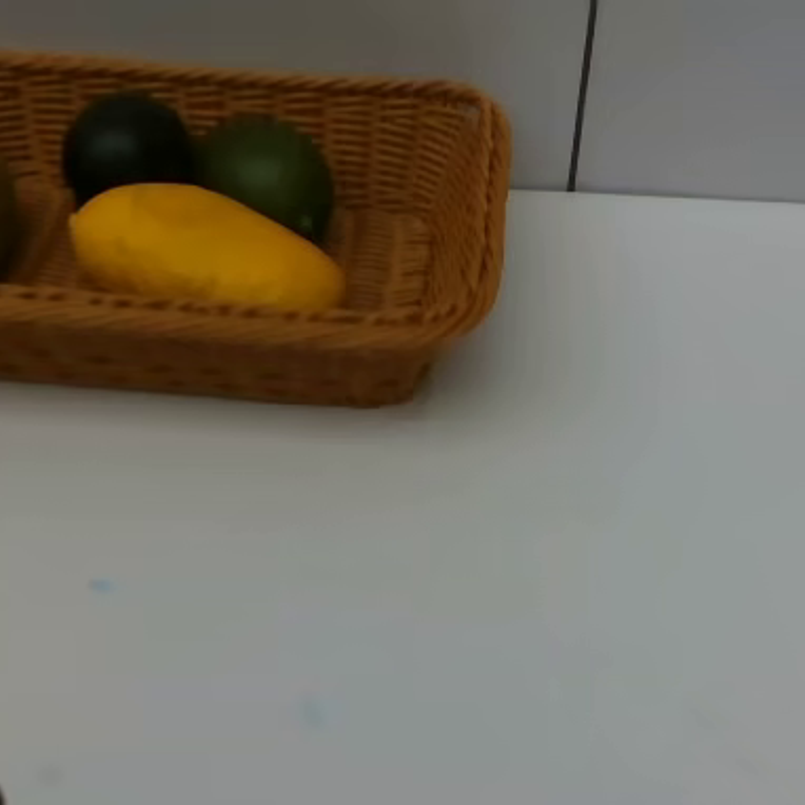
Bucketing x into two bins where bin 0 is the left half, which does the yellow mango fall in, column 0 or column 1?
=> column 0
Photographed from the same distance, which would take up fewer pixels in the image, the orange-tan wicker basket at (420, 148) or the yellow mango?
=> the yellow mango
